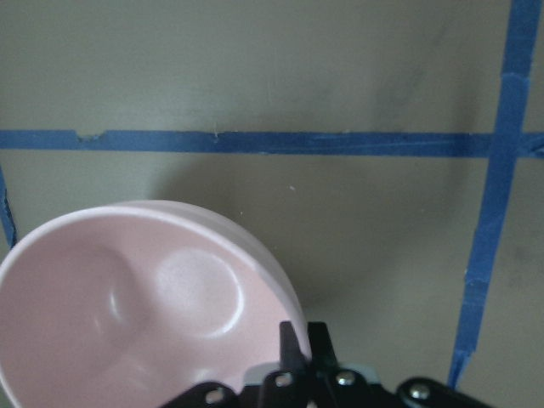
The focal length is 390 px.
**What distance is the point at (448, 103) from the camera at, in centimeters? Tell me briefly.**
I'd estimate 15.1 cm.

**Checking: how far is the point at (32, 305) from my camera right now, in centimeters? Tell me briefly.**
Somewhere near 15.8 cm.

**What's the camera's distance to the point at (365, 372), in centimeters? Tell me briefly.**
It's 11.8 cm away.

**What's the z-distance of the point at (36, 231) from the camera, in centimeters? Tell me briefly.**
It's roughly 14.0 cm from the lens.

